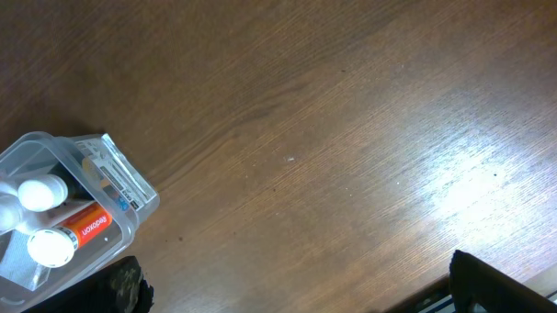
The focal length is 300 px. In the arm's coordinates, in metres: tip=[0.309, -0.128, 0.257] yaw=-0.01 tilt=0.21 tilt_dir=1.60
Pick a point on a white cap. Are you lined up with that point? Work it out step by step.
White cap: at (42, 192)
Where the gripper would land: (287, 145)
Offset right in the picture ≈ -0.209 m
Offset up in the picture ≈ -0.023 m
Picture right, in the arm's axes = (cos(yaw), sin(yaw)) = (cos(-0.01), sin(-0.01)) = (1.000, -0.010)
Picture up, in the arm's axes = (-sin(yaw), cos(yaw)) = (0.010, 1.000)
Move = offset right × picture right + offset up × picture up = -0.209 × (1.000, -0.010) + (-0.023) × (0.010, 1.000) = (-0.209, -0.021) m
Target = tip + move = (0.309, -0.128) + (-0.209, -0.021) = (0.100, -0.149) m
Length of the move = √((-0.209)² + (-0.021)²) = 0.210 m
Lined up (within 0.02 m)? 0.210 ≥ 0.02, so no
